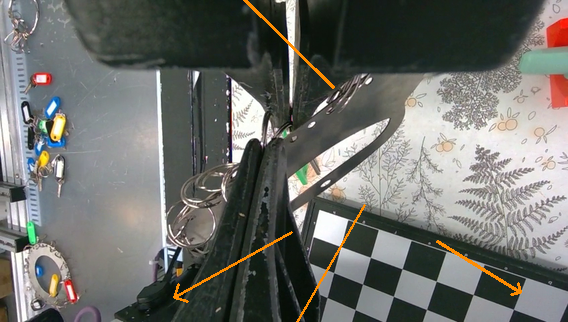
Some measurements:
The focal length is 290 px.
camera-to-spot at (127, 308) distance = 33.5 centimetres.
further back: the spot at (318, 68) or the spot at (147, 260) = The spot at (147, 260).
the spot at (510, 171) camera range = 29.2 centimetres.
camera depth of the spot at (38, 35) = 53.9 centimetres.
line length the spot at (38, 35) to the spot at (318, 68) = 69.3 centimetres.
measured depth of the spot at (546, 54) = 24.8 centimetres.
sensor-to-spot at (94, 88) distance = 49.9 centimetres.
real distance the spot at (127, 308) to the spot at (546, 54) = 49.9 centimetres.
